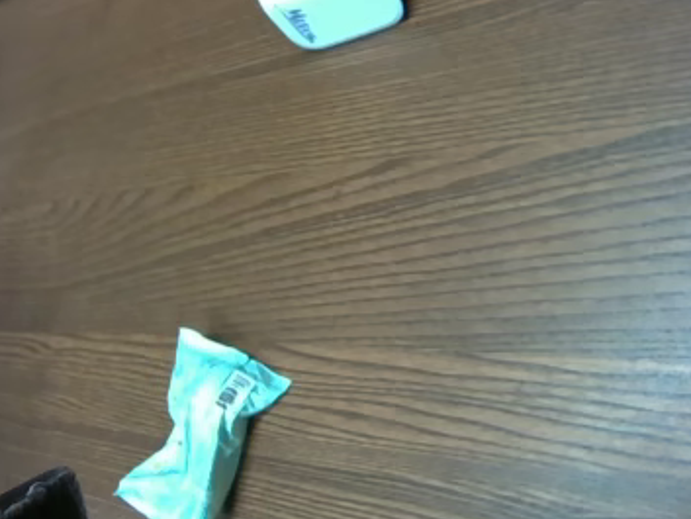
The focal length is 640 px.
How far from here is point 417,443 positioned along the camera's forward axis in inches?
13.90

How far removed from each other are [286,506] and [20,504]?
333mm

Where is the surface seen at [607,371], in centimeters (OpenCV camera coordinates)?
(13.1, 5.5, 30.5)

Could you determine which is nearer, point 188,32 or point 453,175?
point 453,175

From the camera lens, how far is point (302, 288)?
424 mm

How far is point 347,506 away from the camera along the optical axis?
1.210 feet

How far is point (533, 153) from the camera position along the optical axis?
1.162 feet

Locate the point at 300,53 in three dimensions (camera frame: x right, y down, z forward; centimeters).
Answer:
(-3.2, -15.1, 47.5)

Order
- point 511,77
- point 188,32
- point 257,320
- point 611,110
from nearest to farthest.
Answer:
point 611,110 → point 511,77 → point 257,320 → point 188,32

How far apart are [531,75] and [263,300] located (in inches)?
8.89

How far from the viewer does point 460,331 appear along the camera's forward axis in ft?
1.161

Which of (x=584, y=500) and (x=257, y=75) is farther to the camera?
(x=257, y=75)

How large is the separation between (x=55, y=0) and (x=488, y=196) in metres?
0.562

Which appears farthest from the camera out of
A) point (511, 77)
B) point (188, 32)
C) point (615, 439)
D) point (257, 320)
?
point (188, 32)

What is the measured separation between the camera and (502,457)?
1.067 ft

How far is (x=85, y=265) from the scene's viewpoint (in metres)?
0.561

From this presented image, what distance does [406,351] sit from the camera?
370 mm

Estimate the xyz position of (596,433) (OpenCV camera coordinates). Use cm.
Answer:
(12.3, 8.6, 30.2)

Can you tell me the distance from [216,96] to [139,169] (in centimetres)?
9.4

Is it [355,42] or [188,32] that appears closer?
[355,42]

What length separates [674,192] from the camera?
307mm

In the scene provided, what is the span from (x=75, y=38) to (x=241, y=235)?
13.40 inches

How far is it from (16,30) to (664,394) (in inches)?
29.34
